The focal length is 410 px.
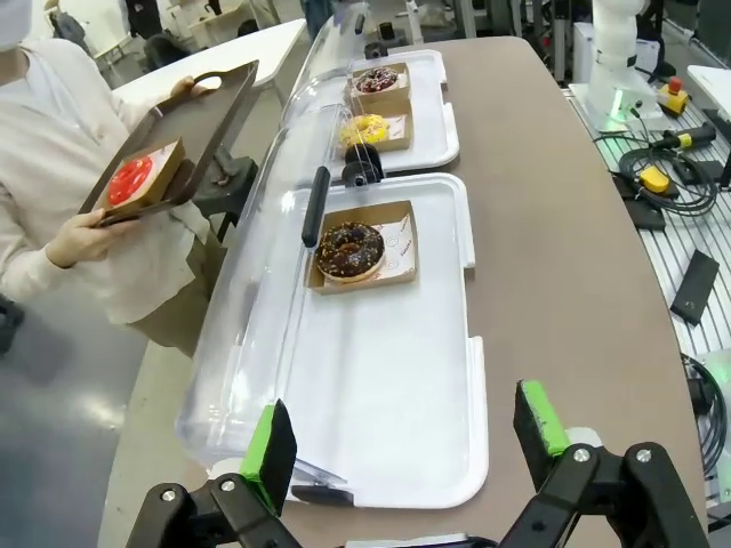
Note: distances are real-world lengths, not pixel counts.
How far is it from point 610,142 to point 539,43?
200.0 centimetres

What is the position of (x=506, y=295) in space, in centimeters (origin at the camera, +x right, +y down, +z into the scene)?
(17.4, 1.8, 48.6)

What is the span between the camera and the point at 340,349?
484 millimetres

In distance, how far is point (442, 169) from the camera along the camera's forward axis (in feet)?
2.10

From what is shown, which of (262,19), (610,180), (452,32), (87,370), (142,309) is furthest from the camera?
(262,19)

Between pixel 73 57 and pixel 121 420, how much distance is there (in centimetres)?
149.4

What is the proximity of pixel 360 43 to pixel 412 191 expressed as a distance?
26.8 cm

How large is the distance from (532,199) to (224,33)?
3.96 meters

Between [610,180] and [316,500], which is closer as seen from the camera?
[316,500]

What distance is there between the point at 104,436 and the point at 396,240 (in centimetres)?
166.4

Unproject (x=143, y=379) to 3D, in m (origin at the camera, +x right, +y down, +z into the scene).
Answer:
(-0.974, 0.439, 1.613)

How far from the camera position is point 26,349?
75.62 inches

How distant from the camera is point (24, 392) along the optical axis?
172.5cm

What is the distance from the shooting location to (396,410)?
426 millimetres

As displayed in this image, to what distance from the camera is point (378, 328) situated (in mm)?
491

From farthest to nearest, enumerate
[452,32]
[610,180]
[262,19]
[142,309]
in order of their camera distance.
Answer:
1. [262,19]
2. [452,32]
3. [142,309]
4. [610,180]

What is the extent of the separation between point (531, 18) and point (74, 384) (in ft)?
11.64

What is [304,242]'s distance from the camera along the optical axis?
0.33 m

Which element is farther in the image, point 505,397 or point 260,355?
point 505,397

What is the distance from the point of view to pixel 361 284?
510mm

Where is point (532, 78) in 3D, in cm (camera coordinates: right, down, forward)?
(36.2, -43.4, 76.7)

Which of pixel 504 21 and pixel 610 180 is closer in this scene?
pixel 610 180

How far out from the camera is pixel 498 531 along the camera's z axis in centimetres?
33.2
